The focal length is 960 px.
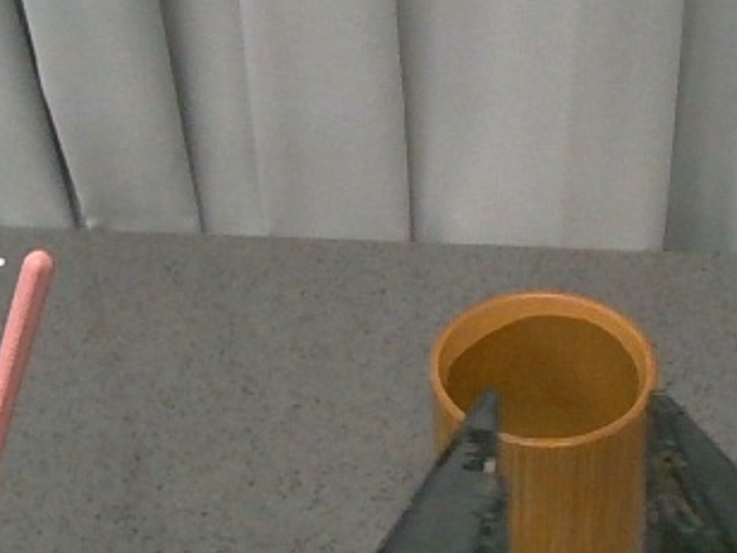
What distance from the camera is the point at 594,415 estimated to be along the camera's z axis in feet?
1.220

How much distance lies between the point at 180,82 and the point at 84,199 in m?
0.106

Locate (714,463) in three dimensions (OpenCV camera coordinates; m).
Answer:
(0.031, 0.017, 0.085)

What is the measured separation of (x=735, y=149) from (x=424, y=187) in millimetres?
205

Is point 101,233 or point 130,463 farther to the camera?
point 101,233

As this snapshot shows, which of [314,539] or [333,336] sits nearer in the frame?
[314,539]

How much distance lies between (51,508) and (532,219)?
327mm

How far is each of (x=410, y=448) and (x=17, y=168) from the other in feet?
1.118

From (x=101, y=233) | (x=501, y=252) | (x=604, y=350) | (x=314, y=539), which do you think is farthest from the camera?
(x=101, y=233)

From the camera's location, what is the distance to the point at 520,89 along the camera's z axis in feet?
1.867

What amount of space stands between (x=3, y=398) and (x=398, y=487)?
23.9 centimetres

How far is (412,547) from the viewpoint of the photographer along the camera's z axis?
0.077m

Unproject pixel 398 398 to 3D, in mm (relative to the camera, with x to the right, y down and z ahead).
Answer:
(17, 64, 516)

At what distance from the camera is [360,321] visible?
0.571 metres

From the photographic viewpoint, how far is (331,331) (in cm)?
56.5

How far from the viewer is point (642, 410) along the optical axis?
1.044 feet

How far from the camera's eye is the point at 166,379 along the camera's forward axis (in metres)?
0.543

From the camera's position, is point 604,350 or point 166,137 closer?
point 604,350

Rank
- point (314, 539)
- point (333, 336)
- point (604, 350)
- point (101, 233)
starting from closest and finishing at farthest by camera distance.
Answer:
point (604, 350)
point (314, 539)
point (333, 336)
point (101, 233)

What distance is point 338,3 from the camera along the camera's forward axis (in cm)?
53.8

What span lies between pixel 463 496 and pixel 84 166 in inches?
23.34

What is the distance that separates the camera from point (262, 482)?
1.559 feet

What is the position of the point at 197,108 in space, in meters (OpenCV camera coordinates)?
(-0.110, -0.109, 0.627)
